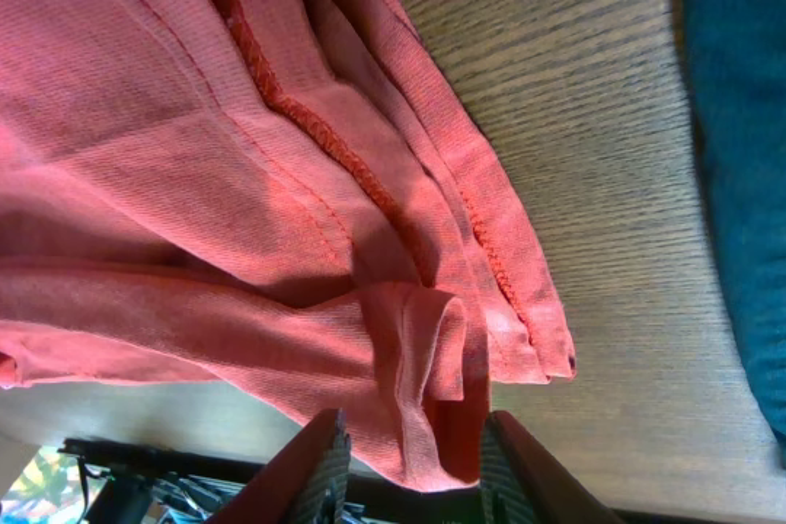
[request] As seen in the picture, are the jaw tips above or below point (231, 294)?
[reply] In the picture, the jaw tips are below point (231, 294).
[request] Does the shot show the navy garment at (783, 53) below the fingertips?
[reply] No.
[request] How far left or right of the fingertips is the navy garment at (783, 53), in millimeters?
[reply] My estimate is 60mm to the right.
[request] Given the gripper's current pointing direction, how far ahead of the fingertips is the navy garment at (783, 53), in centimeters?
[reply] The navy garment at (783, 53): 1.1cm.
